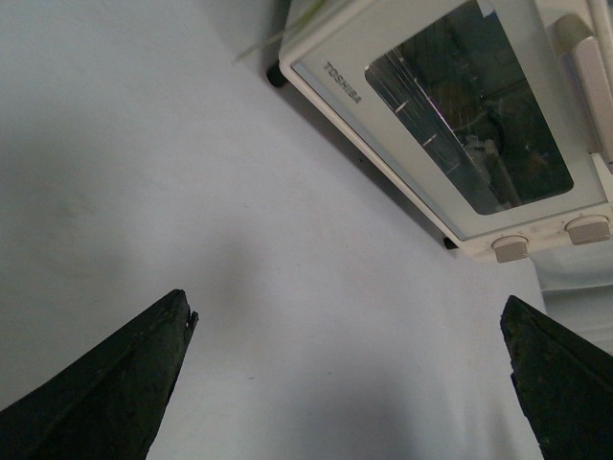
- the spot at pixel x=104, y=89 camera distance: 19.0 centimeters.
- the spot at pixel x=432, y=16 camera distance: 22.3 centimeters.
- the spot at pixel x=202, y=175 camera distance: 22.1 centimeters.
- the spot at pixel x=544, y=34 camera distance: 22.3 centimeters.
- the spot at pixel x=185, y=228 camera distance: 20.1 centimeters.
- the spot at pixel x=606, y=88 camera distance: 21.6 centimeters.
